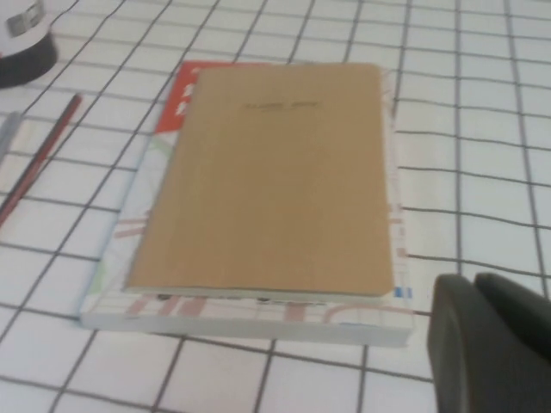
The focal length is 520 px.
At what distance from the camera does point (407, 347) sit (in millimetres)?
278

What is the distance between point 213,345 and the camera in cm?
28.1

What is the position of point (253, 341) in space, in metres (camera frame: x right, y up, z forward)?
(-0.008, -0.070, 0.282)

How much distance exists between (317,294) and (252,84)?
0.649 ft

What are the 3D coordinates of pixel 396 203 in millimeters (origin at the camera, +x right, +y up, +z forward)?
(81, 6, 328)

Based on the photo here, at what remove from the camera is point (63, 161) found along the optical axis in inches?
15.33

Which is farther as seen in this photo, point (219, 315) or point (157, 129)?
point (157, 129)

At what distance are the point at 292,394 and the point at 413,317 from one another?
0.241ft

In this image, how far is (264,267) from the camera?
285mm

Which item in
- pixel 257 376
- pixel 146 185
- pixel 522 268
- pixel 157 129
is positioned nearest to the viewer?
pixel 257 376

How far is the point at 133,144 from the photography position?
0.401 metres

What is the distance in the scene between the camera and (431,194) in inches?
14.04

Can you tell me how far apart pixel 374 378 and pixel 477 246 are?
0.114 meters

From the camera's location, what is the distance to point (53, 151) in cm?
39.7

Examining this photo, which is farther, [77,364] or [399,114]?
[399,114]

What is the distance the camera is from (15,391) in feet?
0.872

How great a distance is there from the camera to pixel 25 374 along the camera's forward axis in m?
0.272

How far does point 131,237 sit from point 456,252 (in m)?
0.198

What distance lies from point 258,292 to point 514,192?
0.198 m

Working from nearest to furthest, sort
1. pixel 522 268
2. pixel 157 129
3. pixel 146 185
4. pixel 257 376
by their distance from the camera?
1. pixel 257 376
2. pixel 522 268
3. pixel 146 185
4. pixel 157 129

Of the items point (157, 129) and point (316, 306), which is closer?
point (316, 306)

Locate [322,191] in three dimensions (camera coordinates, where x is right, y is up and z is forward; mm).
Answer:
(34, 13, 323)

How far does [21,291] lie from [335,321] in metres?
0.185
